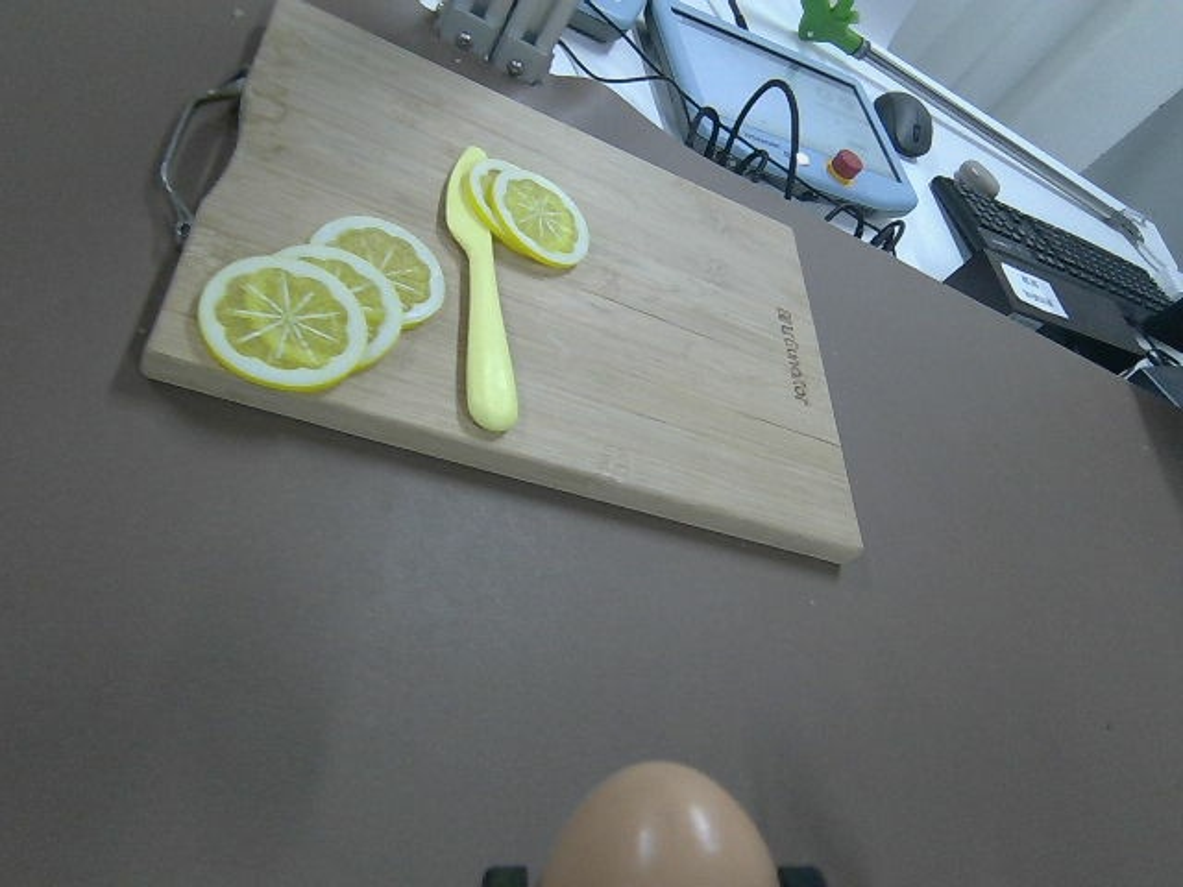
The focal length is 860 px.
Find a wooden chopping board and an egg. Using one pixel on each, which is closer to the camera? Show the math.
Wooden chopping board: at (675, 398), depth ≈ 41.4 cm
Egg: at (658, 823), depth ≈ 15.0 cm
Compare the depths: 15.0 < 41.4
Answer: egg
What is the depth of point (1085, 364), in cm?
72.7
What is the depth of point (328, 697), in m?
0.28
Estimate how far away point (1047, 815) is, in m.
0.41
